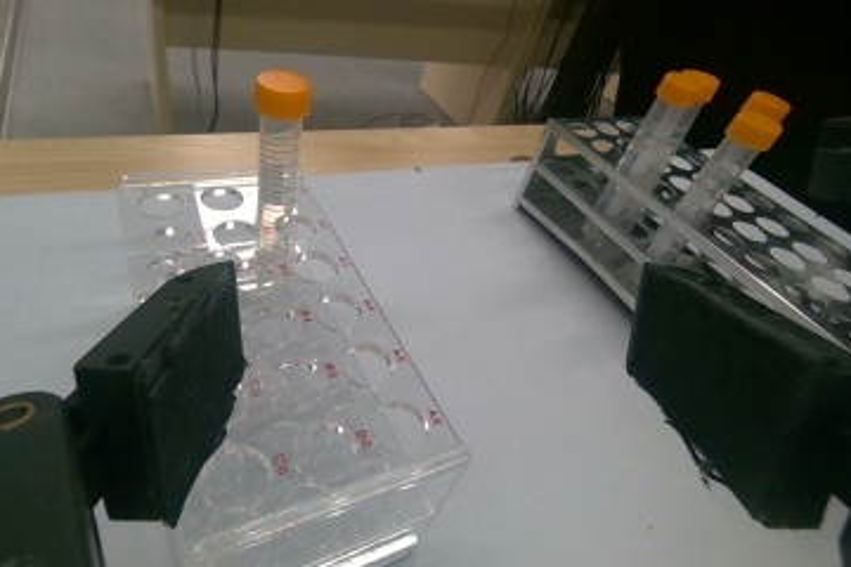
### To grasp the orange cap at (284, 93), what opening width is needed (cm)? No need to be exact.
2 cm.

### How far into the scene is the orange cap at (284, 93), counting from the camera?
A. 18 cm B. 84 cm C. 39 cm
A.

